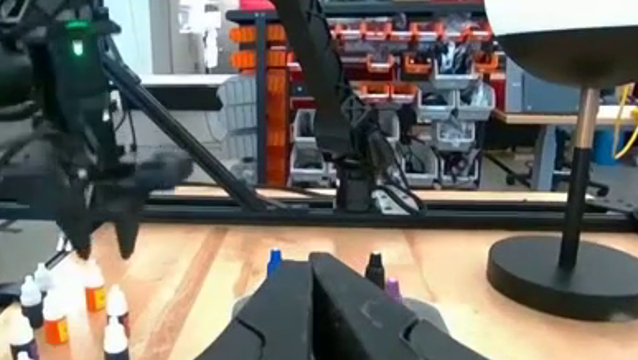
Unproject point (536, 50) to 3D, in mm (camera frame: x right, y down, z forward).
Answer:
(191, -115, 499)

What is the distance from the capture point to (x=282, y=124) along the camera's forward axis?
8.296ft

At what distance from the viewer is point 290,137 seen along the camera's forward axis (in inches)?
97.78

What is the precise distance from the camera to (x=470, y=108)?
2.19 metres

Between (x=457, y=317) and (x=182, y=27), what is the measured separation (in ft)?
15.05

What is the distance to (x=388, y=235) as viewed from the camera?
0.71 m

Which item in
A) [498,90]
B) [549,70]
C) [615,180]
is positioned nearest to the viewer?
[549,70]

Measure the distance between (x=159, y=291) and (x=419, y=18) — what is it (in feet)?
6.38

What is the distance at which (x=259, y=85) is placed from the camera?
2542 mm

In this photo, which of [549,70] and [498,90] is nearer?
[549,70]

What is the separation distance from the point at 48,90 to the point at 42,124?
2.9 centimetres

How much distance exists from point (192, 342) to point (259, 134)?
7.264ft

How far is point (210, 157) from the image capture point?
0.72 metres

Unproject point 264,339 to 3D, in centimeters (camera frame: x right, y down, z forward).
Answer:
(-0.7, 2.0, 6.8)

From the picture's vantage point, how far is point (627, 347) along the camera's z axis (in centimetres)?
47.1

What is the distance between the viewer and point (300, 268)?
0.318 ft

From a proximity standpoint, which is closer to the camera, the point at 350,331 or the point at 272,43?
the point at 350,331

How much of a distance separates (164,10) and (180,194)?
13.970 feet

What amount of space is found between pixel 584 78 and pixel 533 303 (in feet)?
0.69

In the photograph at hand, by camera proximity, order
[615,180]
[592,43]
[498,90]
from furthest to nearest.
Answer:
[615,180], [498,90], [592,43]

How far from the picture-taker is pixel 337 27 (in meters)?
2.27

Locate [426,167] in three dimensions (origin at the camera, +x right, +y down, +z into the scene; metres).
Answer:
(0.442, -0.053, 2.324)
